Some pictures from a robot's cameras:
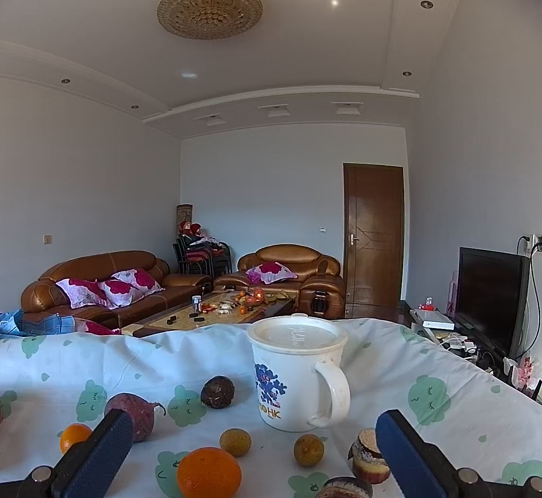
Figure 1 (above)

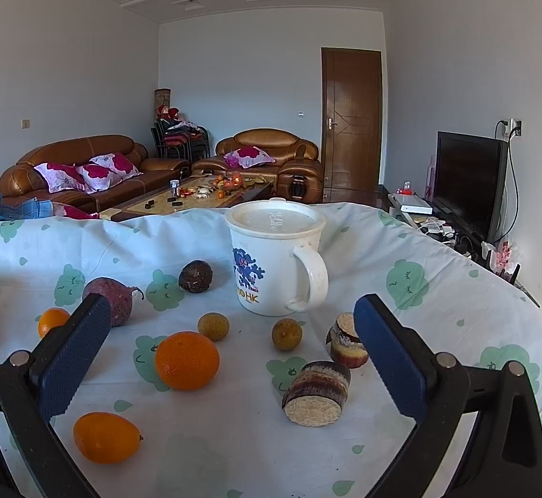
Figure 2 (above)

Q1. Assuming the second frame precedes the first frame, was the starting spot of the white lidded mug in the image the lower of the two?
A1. No.

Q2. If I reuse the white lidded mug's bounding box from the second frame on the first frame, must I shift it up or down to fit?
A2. Down.

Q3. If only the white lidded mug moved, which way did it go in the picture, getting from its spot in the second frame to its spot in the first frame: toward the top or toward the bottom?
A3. Toward the bottom.

